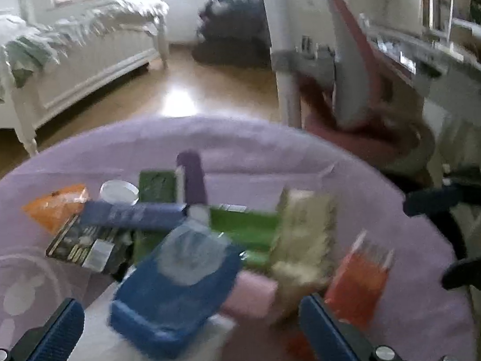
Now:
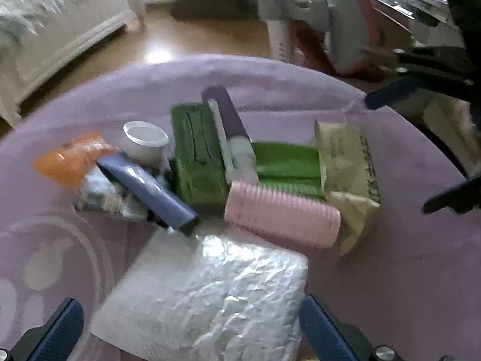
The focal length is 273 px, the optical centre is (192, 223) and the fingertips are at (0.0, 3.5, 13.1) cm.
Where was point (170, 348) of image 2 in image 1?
out of view
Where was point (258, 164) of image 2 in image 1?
[211, 231]
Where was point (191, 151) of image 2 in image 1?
[149, 215]
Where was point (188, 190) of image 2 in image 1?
[140, 253]
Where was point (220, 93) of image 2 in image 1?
[193, 159]
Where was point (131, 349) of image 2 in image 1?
out of view
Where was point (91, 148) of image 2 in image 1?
[69, 200]
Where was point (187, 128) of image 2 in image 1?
[149, 195]
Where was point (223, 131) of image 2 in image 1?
[183, 199]
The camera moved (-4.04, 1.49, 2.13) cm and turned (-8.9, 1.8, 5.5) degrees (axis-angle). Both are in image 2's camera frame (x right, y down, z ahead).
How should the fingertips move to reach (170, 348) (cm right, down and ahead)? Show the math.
Same point in image 1: out of view, so can't triangulate
Depth by eye ≈ 11.8 cm
Right of the camera ≈ -1.0 cm
Down from the camera ≈ 5.8 cm
From the fingertips = (right, down, depth) - fingertips = (-1.0, 5.8, 11.8) - (0.0, 3.5, 13.1) = (-1.0, 2.3, -1.3) cm
If I closed now, would that point be between the fingertips? no
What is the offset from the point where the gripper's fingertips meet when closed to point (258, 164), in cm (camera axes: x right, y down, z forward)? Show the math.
Same point in image 1: (211, 231)
Lens distortion: small
With the camera's turn undone = (211, 231) rotated by (8.9, -1.8, -5.5) degrees = (201, 187)
Shift in x = 201 - 258 = -57 px
Pixels from centre = 201 - 192 = 9 px
Depth = (focal length * move right - pixels from centre * move ahead) / shift = (273 * (-4.04) - 9 * 2.13) / (-57) = (-1102.92 - 19.17) / (-57) = -1122.09 / (-57) = 19.7 cm
Right of the camera ≈ 5.0 cm
Down from the camera ≈ -4.4 cm
From the fingertips = (right, down, depth) - fingertips = (5.0, -4.4, 19.7) - (0.0, 3.5, 13.1) = (5.0, -7.9, 6.6) cm
If I closed now, would that point be between the fingertips? no
